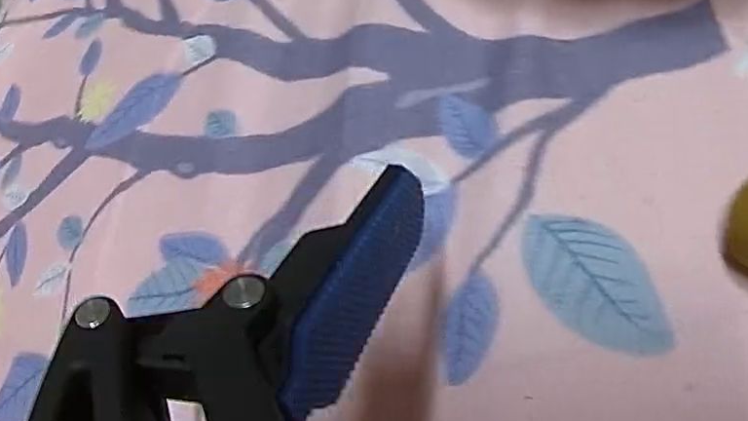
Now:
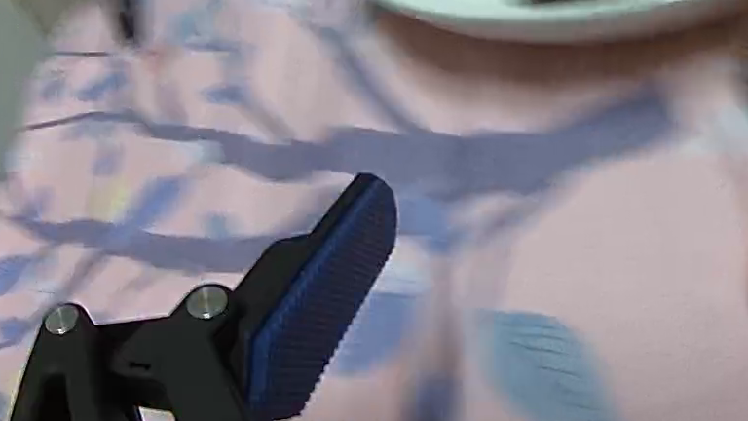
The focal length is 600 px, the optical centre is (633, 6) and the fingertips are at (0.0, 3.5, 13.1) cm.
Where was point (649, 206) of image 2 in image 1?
[694, 119]
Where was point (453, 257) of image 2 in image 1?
[490, 160]
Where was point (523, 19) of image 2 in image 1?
out of view
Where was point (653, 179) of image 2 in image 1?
[696, 94]
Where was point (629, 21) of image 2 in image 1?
out of view
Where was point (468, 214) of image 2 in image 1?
[505, 118]
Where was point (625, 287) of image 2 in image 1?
[674, 197]
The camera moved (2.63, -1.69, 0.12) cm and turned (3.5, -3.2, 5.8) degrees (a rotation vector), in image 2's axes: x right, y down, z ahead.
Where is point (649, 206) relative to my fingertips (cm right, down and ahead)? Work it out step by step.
In image 1: (694, 119)
Lens distortion: small
Without the rotation = (694, 119) rotated by (-3.5, 3.2, -5.8) degrees = (742, 150)
Shift in x = 742 - 649 = 93 px
Pixels from centre = 742 - 633 = 109 px
Depth = (focal length * move right - pixels from centre * move ahead) / shift = (600 * 2.63 - 109 * 0.12) / 93 = (1578 - 13.08) / 93 = 1564.92 / 93 = 16.8 cm
Right of the camera ~ 0.5 cm
Down from the camera ~ 5.9 cm
From the fingertips = (right, down, depth) - fingertips = (0.5, 5.9, 16.8) - (0.0, 3.5, 13.1) = (0.5, 2.4, 3.7) cm
Between the fingers? no
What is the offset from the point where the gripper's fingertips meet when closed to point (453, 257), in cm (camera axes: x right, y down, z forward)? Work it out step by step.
In image 1: (490, 160)
Lens distortion: too large to triangulate
Estimated depth ~ 15.8 cm
Right of the camera ~ -5.2 cm
Down from the camera ~ 7.3 cm
From the fingertips = (right, down, depth) - fingertips = (-5.2, 7.3, 15.8) - (0.0, 3.5, 13.1) = (-5.2, 3.8, 2.7) cm
Between the fingers? no
